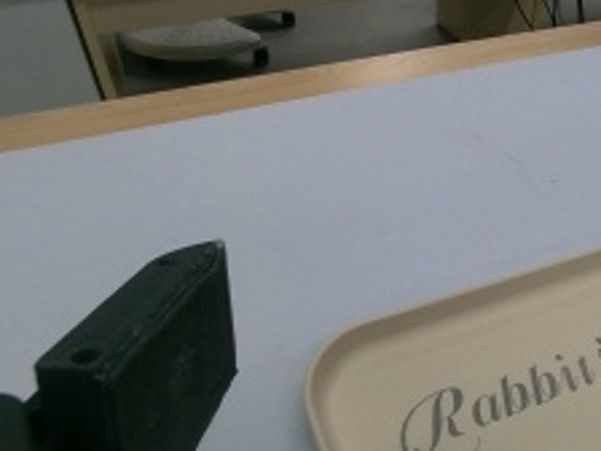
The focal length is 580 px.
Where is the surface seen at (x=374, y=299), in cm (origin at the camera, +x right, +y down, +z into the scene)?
(3.5, 3.4, 27.0)

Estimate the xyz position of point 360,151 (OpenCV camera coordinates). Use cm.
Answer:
(4.0, -4.7, 37.2)

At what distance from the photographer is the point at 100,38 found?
138.3cm

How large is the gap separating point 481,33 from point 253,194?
66.35 inches

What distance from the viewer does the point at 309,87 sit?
0.487 metres

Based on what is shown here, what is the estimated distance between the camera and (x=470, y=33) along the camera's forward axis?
6.165 ft

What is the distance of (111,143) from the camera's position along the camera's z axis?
40.7cm

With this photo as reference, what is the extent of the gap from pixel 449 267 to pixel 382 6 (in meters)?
2.170

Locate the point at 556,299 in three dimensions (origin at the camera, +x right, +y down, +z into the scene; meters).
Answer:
(0.118, 0.034, 0.253)

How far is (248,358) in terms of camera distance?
25.2 centimetres

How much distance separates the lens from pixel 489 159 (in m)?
0.351

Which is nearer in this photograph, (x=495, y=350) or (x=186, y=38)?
(x=495, y=350)

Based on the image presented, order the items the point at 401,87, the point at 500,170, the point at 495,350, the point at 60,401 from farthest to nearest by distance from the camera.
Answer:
the point at 401,87 → the point at 500,170 → the point at 495,350 → the point at 60,401

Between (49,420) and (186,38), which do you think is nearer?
(49,420)

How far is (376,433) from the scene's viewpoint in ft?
0.702

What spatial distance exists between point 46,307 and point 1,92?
3.869 ft

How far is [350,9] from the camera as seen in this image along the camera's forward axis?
7.328 feet

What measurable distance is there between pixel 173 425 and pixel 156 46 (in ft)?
6.119

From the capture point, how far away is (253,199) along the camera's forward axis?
343 millimetres

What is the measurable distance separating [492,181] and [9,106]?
49.23 inches

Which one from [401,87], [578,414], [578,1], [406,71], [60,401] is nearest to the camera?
[60,401]

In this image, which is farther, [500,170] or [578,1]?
[578,1]

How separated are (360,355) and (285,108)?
0.232 m
